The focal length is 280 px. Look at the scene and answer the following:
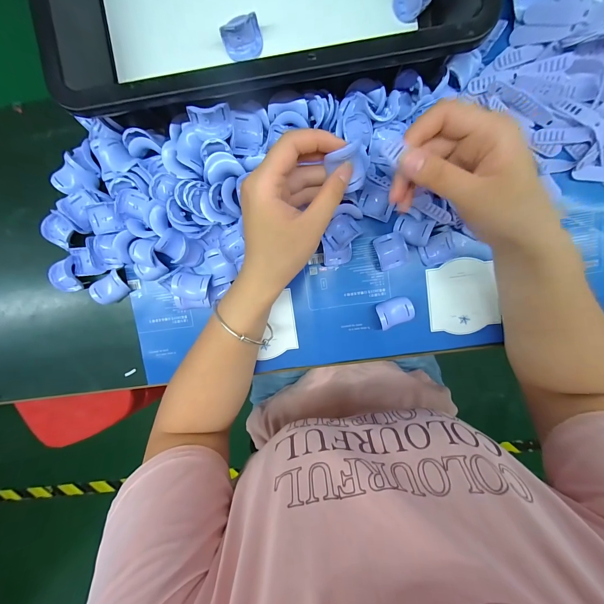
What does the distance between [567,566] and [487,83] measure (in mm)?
379

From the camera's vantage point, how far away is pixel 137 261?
296mm

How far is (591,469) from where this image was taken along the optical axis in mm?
210

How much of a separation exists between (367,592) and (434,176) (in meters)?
0.25

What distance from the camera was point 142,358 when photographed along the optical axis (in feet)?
1.06

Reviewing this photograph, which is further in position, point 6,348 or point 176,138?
point 6,348

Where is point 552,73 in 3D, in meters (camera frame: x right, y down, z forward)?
(0.240, -0.218, 0.264)

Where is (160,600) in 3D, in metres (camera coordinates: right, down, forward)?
(-0.081, 0.170, 0.157)

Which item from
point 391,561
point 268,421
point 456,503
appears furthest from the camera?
point 268,421

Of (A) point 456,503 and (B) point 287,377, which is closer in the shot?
(A) point 456,503

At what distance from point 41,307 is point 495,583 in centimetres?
46.2

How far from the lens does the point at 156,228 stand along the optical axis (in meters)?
0.28

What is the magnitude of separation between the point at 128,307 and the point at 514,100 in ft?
1.49

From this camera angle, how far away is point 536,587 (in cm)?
14.5

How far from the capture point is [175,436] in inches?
10.40

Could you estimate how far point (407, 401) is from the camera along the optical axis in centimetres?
37.8

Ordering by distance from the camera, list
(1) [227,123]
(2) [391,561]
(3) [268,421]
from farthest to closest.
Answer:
(3) [268,421], (1) [227,123], (2) [391,561]

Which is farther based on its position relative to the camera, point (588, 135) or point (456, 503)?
point (588, 135)

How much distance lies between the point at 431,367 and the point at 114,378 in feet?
1.46

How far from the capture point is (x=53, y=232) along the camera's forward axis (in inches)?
11.73

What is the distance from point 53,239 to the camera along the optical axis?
0.30 meters

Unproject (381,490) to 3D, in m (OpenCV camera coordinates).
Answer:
(0.054, 0.130, 0.190)

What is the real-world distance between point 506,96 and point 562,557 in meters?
0.36
